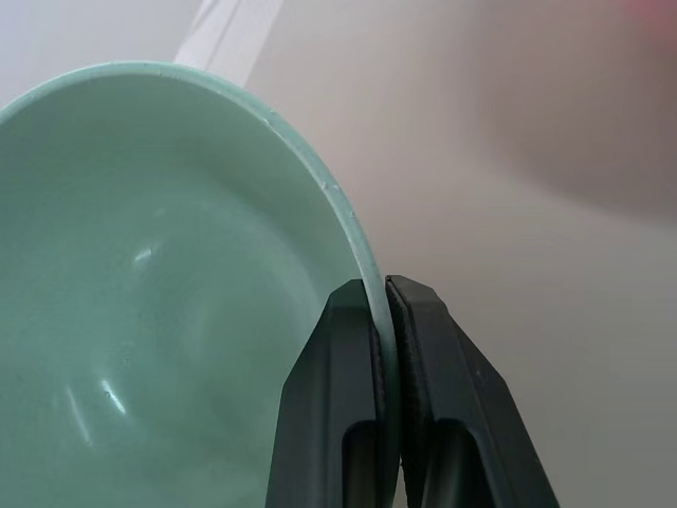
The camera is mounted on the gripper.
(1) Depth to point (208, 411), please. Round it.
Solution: 14 cm
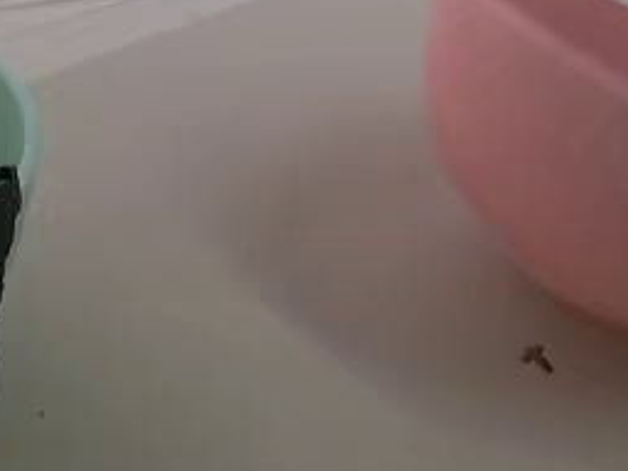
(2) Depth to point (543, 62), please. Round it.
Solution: 20 cm
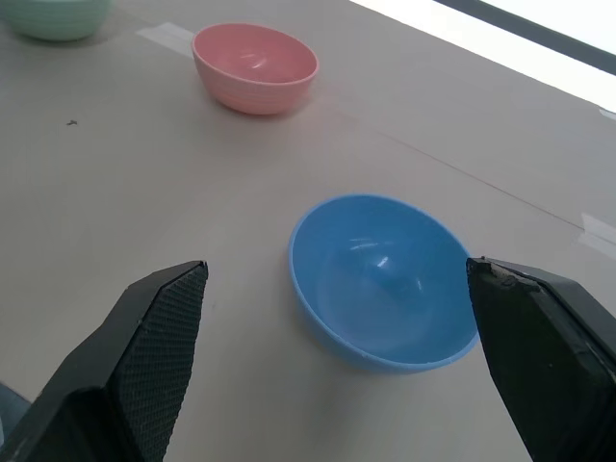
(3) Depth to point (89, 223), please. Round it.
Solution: 27 cm
